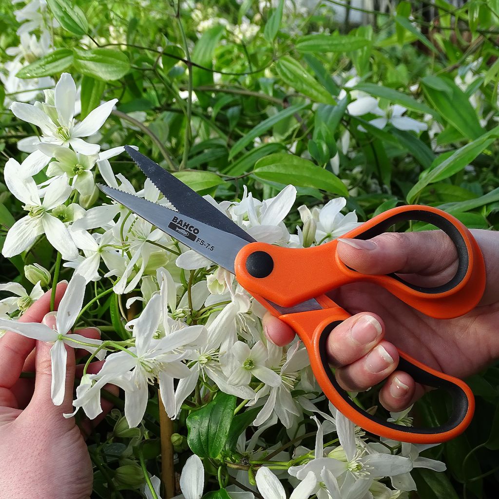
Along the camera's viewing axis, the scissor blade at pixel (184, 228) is 35.7 centimeters out.
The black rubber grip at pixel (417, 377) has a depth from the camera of 36.1 centimeters.
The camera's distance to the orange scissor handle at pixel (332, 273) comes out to 36.4 centimeters.
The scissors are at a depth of 36.3 centimeters.
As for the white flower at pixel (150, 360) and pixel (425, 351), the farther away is pixel (425, 351).
